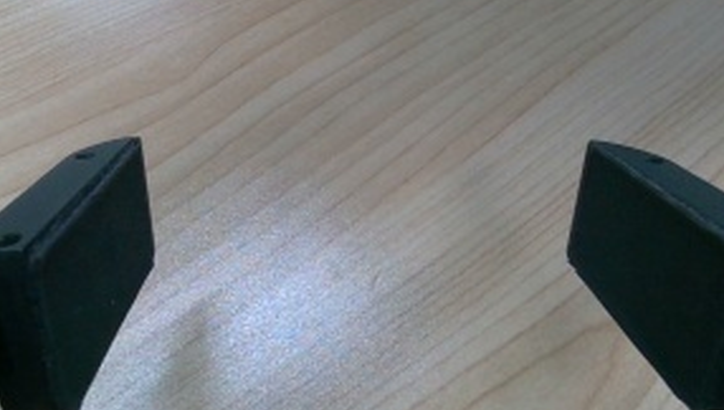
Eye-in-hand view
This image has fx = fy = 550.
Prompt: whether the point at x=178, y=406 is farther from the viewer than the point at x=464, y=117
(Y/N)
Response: N.

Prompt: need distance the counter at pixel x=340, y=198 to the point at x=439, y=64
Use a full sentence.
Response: As the crow flies, the counter at pixel x=340, y=198 to the point at x=439, y=64 is 0.057 metres.

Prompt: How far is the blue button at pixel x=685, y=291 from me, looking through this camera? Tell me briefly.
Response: The camera can't see the blue button from here.

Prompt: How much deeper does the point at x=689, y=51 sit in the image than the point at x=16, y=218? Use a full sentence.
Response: Subtracting the depth of the point at x=16, y=218 from that of the point at x=689, y=51 gives 0.111 metres.

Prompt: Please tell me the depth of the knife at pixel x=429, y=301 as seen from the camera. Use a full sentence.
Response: I can't answer that: there isn't a knife in the photo.

